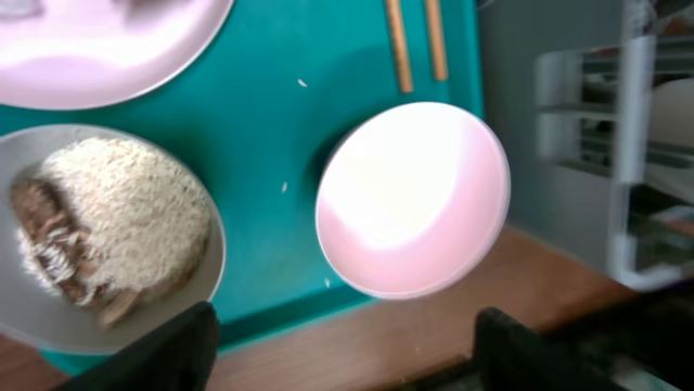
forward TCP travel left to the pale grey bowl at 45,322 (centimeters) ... 6
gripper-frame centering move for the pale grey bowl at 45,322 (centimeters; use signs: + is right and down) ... [-16, 6]
